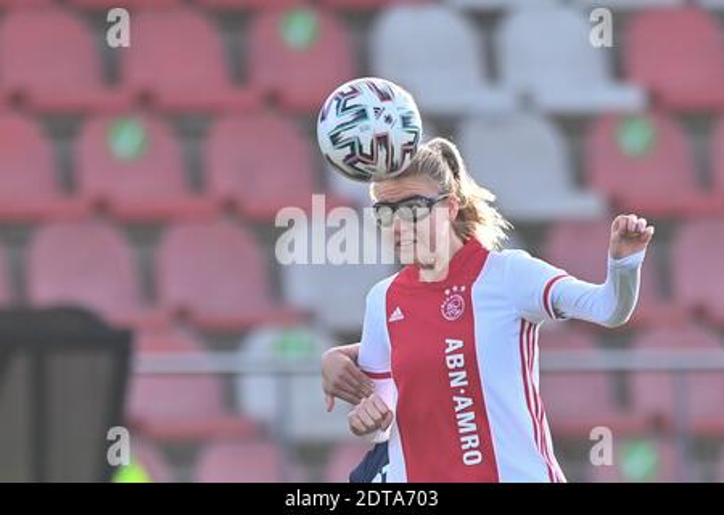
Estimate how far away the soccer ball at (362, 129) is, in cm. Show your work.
Opposite edges: (316, 129), (422, 129)
True span ~ 26.6 cm
Span in pixels = 422 - 316 = 106 px
Focal length ~ 3870 px
Depth = focal length * true span / span in pixels = 3870 * 26.6 / 106 = 971.2 cm
